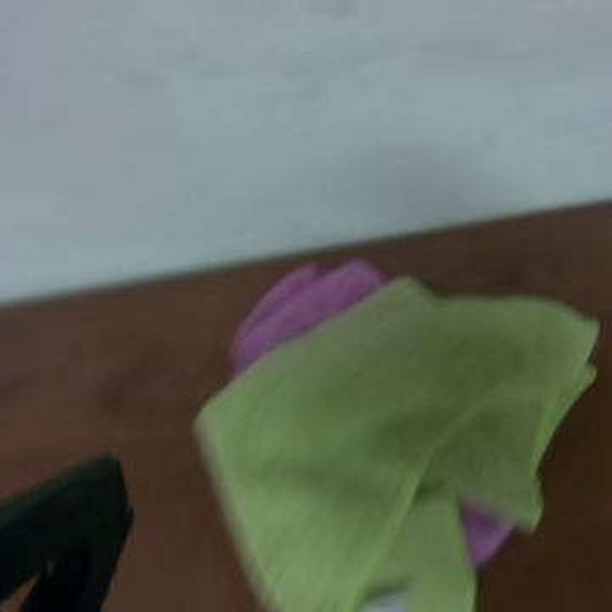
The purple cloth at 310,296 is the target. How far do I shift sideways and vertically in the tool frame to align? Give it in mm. left by 54 millimetres / down by 77 millimetres
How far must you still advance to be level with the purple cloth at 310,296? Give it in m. 0.264 metres
